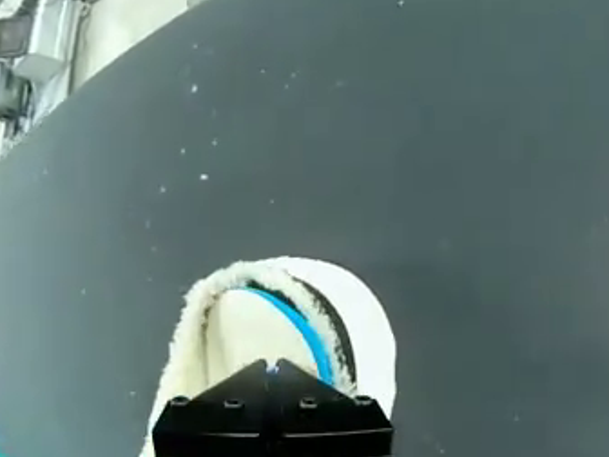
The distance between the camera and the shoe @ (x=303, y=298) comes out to 4.2 in.
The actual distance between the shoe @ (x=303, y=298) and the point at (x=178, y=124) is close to 5.5 in.
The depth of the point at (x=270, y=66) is 6.9 in.
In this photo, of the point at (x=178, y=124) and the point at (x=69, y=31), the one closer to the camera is the point at (x=178, y=124).
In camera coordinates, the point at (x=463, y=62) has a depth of 5.4 in.
